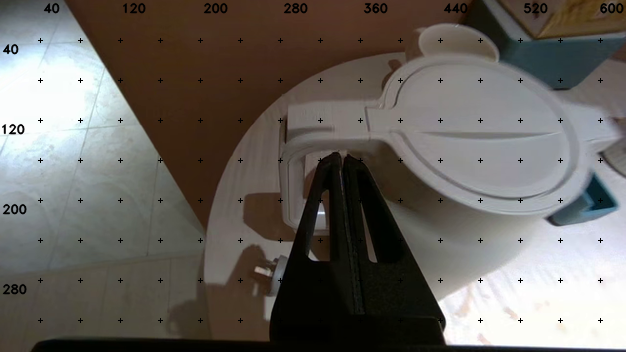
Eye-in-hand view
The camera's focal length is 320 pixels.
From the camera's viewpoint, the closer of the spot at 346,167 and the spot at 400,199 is the spot at 346,167.
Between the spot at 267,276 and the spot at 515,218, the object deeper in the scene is the spot at 267,276.
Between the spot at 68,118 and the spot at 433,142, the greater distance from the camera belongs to the spot at 68,118.
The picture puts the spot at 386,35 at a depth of 516 mm.
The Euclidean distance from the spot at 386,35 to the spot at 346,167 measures 454 mm.
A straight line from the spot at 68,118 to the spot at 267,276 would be 1535 mm long.
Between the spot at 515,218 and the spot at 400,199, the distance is 57 mm.
